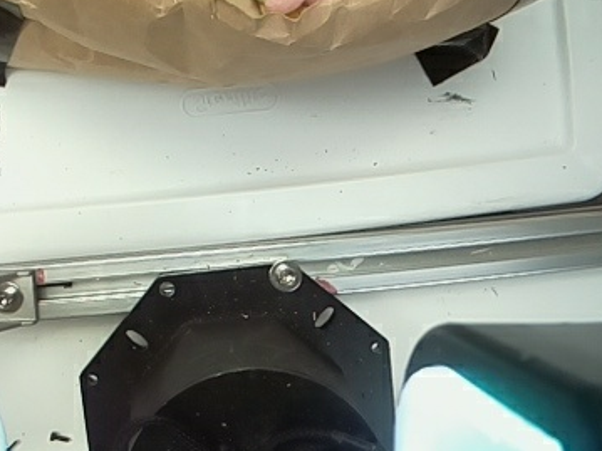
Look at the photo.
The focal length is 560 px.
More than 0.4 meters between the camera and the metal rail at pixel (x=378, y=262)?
Nope
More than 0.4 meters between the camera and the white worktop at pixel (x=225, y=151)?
Nope
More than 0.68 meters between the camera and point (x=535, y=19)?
Nope
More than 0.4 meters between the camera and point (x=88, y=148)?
Nope
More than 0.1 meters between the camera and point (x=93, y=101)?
Yep
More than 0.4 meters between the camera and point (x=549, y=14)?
Nope
